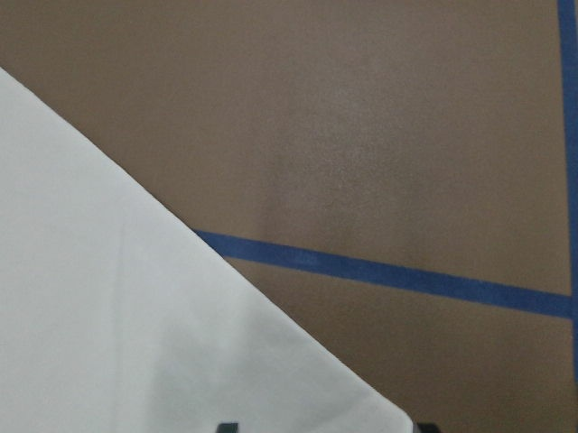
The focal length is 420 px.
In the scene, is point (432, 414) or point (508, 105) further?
point (508, 105)

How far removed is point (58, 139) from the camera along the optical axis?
210 mm

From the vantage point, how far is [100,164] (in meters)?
0.204

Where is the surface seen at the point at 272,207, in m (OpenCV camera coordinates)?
(-0.008, -0.003, 0.195)

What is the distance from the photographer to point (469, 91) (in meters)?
0.217

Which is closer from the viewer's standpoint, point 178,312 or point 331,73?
point 178,312

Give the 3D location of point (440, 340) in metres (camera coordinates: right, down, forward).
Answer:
(0.062, 0.052, 0.173)

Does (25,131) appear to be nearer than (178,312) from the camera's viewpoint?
No

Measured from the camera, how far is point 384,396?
16.6 centimetres

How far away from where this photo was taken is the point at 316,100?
0.217m

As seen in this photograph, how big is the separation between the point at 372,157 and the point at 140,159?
0.374ft

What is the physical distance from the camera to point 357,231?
191mm

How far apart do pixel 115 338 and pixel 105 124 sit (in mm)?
107

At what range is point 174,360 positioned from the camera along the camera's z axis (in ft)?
0.562

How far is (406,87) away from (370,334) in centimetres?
12.8

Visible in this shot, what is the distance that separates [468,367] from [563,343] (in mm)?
42

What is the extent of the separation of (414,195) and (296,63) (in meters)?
0.095

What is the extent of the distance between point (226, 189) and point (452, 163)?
110mm

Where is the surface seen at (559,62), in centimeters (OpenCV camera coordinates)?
(14.4, -8.2, 22.3)

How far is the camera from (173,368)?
6.69 inches

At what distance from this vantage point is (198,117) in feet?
0.701
